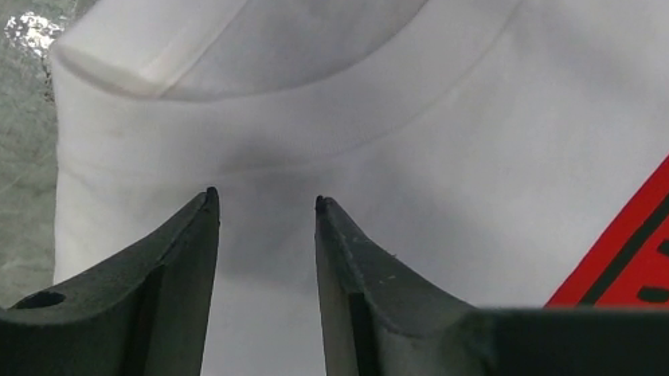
(1) Measure the sideways offset of the white cloth at pixel 484,134 from the jaws.
A) right: 66 millimetres
B) left: 66 millimetres
Solution: A)
(2) How far ahead of the fingertips, in the direction they point, is the white cloth at pixel 484,134?
Solution: 23 millimetres.
